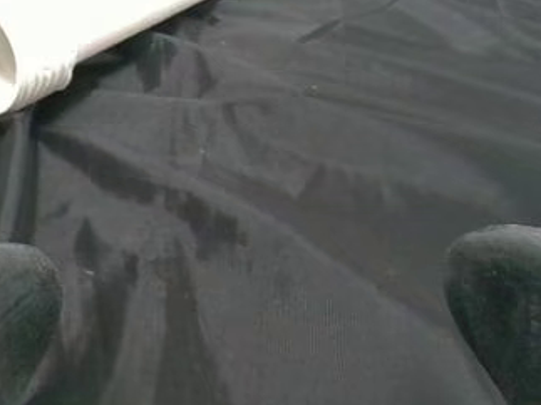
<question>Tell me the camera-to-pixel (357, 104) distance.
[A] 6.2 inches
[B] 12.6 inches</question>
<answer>B</answer>
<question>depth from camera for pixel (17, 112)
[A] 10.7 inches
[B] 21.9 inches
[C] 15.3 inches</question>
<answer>A</answer>
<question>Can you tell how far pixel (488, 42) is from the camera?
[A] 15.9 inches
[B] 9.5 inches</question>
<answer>A</answer>
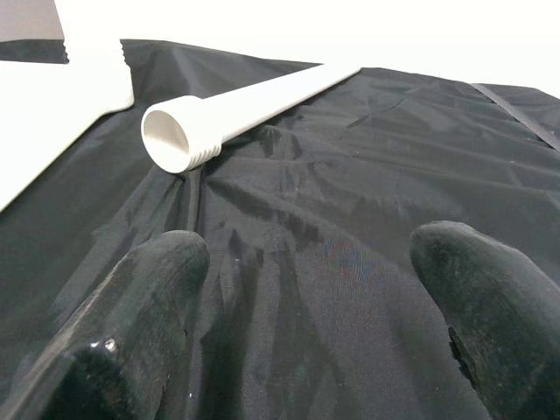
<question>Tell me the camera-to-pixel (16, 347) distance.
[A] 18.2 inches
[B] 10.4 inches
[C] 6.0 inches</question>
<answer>C</answer>
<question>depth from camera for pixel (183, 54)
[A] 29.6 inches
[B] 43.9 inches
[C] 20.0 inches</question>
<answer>C</answer>
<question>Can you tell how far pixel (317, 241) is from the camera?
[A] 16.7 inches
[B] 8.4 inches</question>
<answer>B</answer>
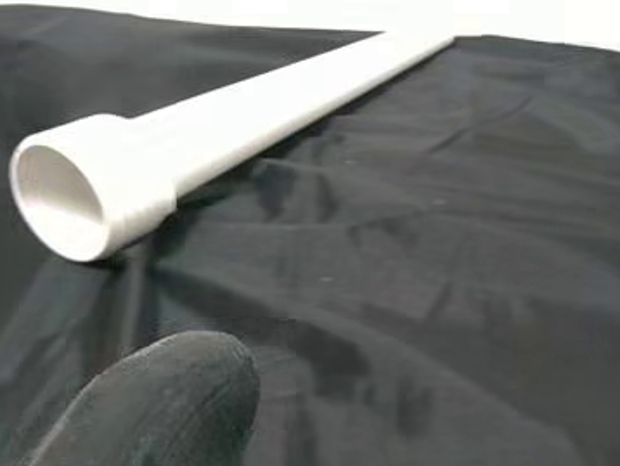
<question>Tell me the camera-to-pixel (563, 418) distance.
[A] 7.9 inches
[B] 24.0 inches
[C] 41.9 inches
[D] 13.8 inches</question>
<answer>A</answer>
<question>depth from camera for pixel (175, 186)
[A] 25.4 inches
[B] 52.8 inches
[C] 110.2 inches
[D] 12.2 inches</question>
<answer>D</answer>
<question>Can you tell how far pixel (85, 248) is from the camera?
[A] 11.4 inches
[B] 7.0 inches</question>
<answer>A</answer>
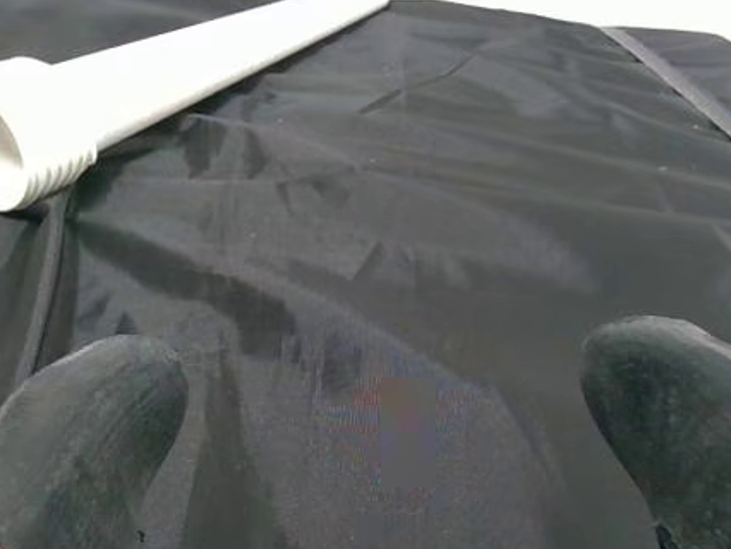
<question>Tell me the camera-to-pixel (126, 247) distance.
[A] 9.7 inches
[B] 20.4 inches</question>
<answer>A</answer>
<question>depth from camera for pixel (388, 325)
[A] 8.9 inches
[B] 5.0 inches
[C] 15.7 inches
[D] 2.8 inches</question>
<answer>A</answer>
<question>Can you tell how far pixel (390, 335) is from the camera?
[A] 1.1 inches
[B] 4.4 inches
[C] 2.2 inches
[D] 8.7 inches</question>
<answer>D</answer>
